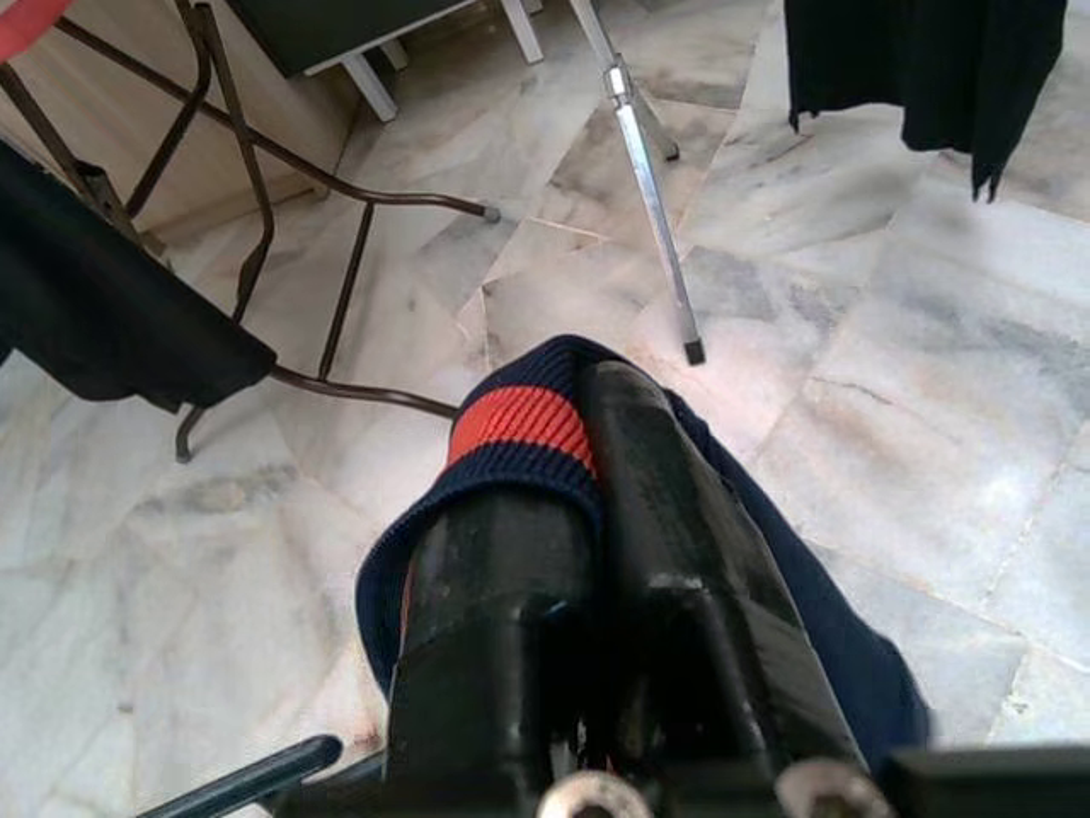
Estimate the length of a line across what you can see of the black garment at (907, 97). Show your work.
True size ≈ 27.5 cm
Endpoints: (792, 97), (1036, 97)
Size in pixels = 1036 - 792 = 244 px
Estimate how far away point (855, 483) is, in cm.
77.2
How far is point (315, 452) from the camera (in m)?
1.149
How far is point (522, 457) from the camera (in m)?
0.063
